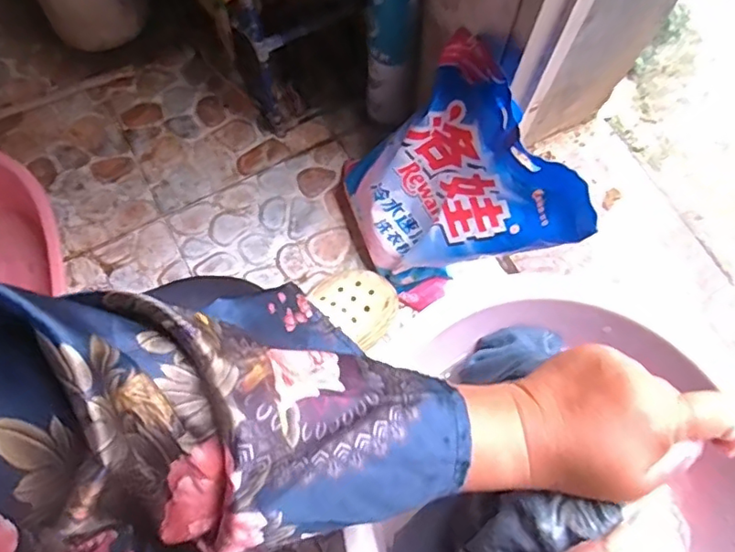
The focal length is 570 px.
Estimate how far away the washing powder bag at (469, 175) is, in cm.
71.6
